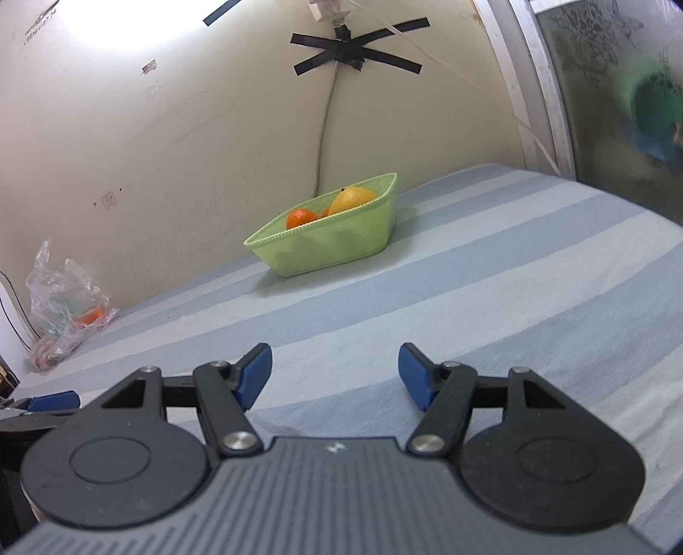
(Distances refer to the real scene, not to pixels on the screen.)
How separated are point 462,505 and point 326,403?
0.433 ft

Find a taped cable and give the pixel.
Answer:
[324,127]

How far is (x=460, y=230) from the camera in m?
0.280

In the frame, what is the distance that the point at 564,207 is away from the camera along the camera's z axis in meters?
0.236

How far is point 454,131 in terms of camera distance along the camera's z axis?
17.82 inches

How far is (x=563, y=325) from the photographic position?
0.138 m

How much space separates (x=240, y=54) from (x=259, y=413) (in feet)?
1.597

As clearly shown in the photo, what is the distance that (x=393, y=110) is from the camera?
439 millimetres

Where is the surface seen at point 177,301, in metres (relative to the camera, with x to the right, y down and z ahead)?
(-0.241, 0.039, 0.448)

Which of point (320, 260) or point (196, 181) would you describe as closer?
point (320, 260)

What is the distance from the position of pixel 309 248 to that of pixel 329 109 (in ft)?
0.845

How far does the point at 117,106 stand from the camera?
0.404m

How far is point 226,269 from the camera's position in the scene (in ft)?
1.665

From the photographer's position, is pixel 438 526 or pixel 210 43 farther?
pixel 210 43

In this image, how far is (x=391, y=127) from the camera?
1.479 feet

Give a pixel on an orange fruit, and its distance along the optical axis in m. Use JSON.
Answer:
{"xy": [91, 315], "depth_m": 0.500}

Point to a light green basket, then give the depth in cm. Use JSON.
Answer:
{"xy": [332, 252], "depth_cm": 31.2}

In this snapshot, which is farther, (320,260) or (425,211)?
(425,211)

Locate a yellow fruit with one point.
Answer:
[352, 200]

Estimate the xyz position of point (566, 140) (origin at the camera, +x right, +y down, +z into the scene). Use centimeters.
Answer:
(37.2, -21.7, 37.3)

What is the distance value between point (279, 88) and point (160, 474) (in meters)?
0.497

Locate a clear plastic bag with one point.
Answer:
(64,303)
